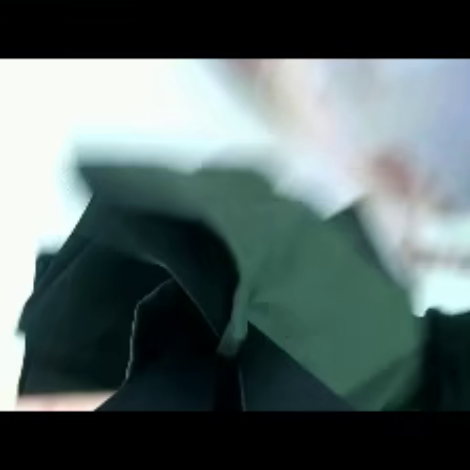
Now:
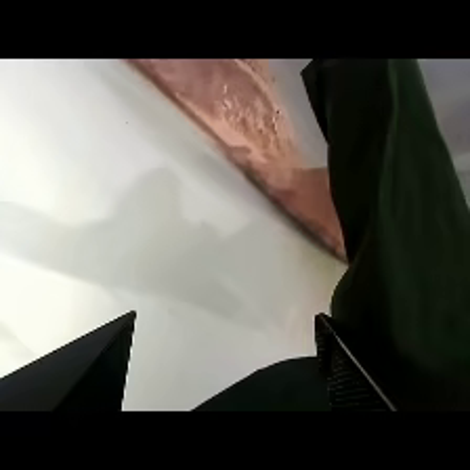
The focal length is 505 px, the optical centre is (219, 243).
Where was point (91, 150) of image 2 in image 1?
out of view
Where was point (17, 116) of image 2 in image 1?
out of view
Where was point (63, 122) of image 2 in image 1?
out of view
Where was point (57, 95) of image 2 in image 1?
out of view
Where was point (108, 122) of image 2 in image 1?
out of view
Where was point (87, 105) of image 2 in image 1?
out of view
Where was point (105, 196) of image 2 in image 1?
out of view
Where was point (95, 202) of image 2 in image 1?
out of view
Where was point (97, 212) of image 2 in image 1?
out of view
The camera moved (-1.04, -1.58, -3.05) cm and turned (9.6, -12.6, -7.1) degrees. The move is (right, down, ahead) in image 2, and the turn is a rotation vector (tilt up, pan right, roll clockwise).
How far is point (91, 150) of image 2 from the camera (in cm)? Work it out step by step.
Same point in image 1: out of view, so can't triangulate
Estimated depth ≈ 26.0 cm
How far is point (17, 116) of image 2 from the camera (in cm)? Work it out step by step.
Same point in image 1: out of view, so can't triangulate
Estimated depth ≈ 23.7 cm
